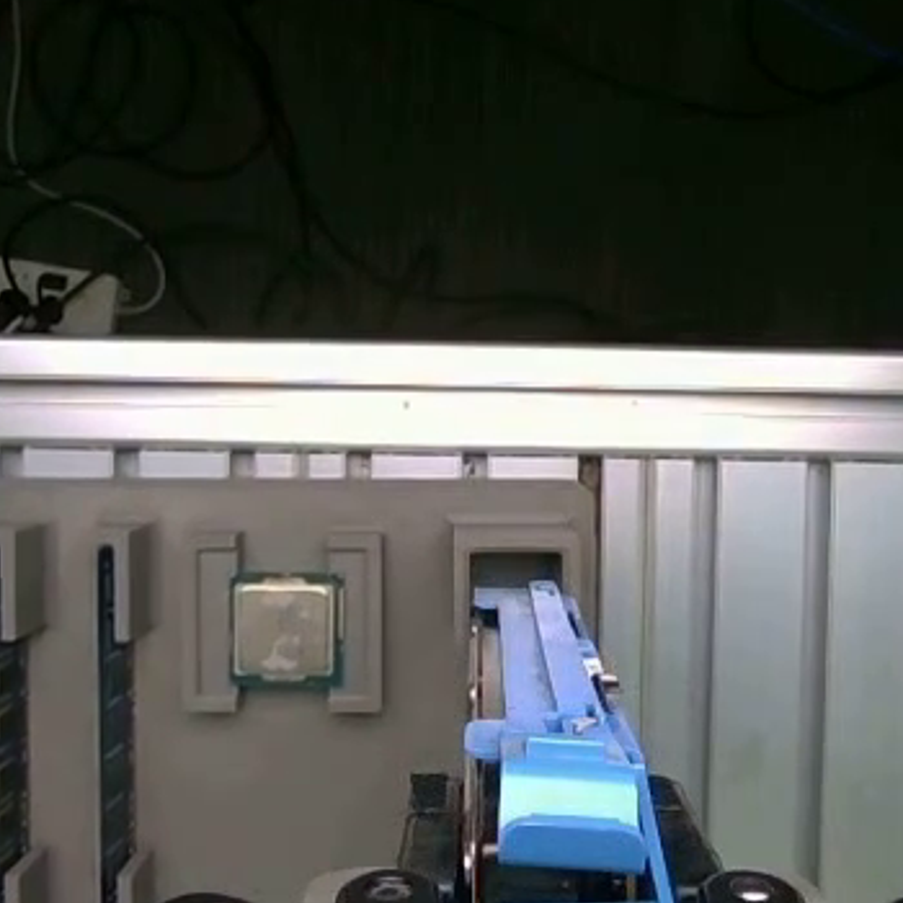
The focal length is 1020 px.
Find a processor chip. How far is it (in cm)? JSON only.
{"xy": [285, 617], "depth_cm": 33.0}
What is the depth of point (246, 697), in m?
0.34
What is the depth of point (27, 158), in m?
1.17
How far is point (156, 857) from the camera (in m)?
0.34
